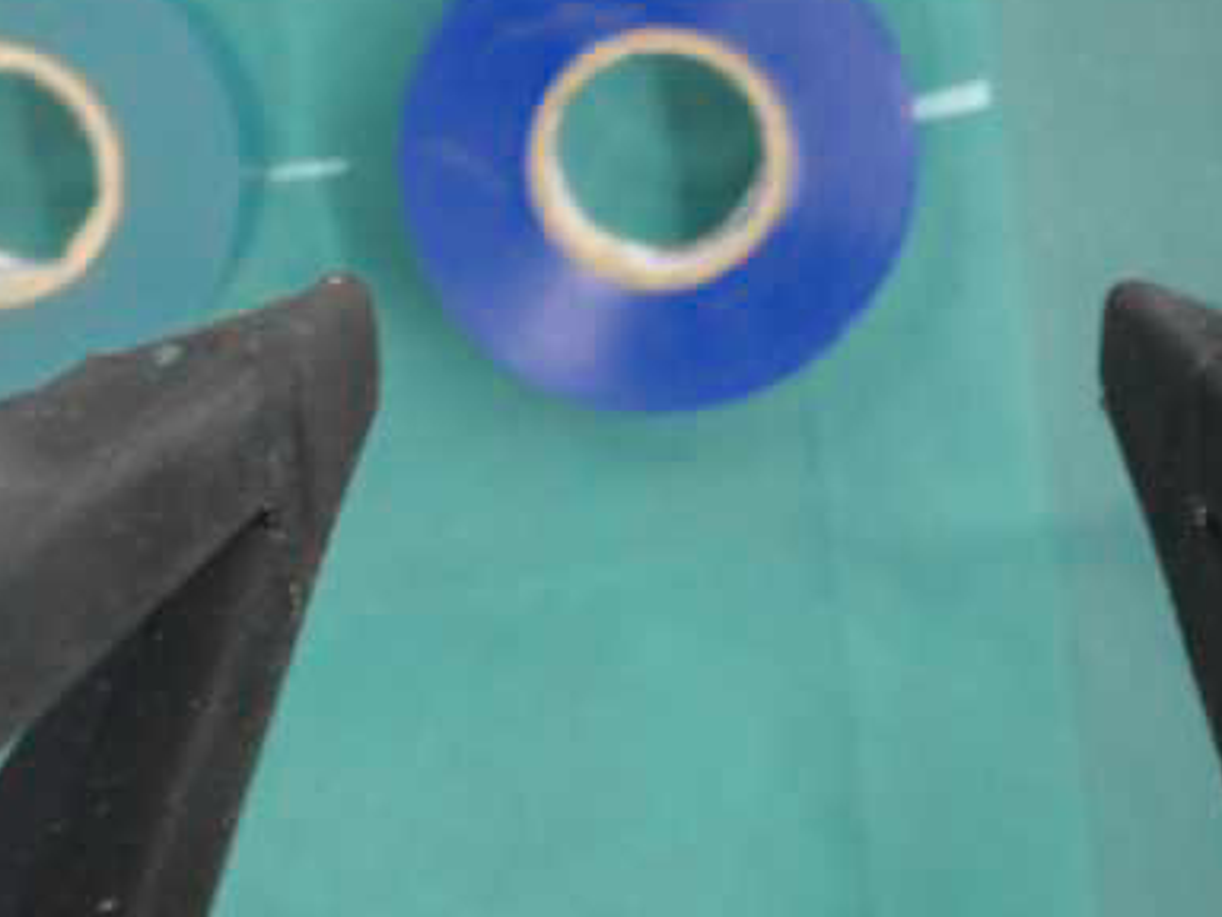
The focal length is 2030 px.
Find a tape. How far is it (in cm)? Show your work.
Pixel: (603, 319)
Edge pixels: (399, 154), (914, 154)
Size in pixels = 914 - 399 = 515 px
Actual size ≈ 7.5 cm
Depth = focal length * actual size / size in pixels = 2030 * 7.5 / 515 = 29.6 cm
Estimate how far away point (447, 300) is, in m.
0.298
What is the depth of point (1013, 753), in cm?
33.4
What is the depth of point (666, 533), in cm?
32.5
